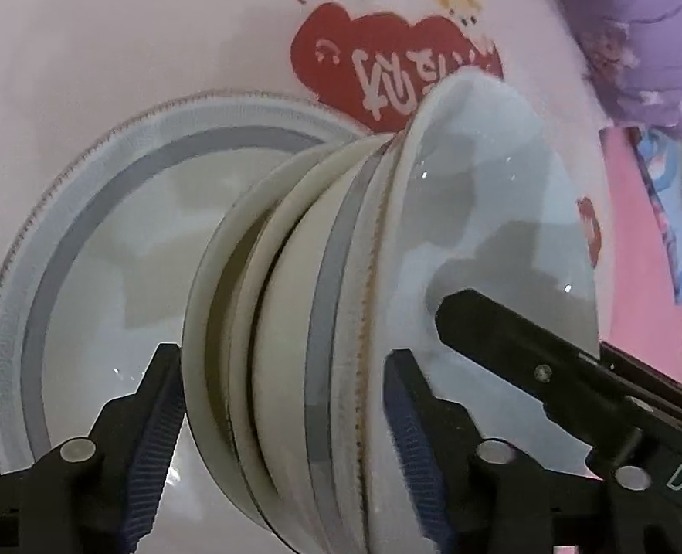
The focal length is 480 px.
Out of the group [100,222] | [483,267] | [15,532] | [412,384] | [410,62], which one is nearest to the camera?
[15,532]

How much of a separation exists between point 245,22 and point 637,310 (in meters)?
1.066

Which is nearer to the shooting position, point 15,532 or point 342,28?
point 15,532

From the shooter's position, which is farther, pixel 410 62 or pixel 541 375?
pixel 410 62

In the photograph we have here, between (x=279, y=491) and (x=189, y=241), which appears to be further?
(x=189, y=241)

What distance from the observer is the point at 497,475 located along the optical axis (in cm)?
7.8

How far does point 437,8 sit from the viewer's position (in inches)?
13.29

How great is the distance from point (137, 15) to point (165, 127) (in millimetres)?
93

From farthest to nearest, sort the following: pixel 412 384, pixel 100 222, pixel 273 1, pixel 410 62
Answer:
pixel 410 62 > pixel 273 1 > pixel 100 222 > pixel 412 384

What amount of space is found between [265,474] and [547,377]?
0.314 ft

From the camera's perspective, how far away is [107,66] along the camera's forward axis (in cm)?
18.8

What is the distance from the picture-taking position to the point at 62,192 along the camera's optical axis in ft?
0.442

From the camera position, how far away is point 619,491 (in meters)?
0.072

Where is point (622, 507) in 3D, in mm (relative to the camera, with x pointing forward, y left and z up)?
(68, -49, -40)

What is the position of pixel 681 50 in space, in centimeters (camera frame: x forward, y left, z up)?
(56.5, -54.3, 32.7)

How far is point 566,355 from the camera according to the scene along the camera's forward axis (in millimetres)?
151

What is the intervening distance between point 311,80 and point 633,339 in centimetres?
101.3

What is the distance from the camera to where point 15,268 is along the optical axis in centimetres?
13.1

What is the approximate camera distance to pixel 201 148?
16.6cm

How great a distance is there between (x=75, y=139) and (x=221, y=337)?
0.403ft

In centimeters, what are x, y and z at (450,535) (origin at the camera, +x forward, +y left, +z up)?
(7.2, -1.9, -4.3)

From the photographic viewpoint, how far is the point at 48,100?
0.172 meters

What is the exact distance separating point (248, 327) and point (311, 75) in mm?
188
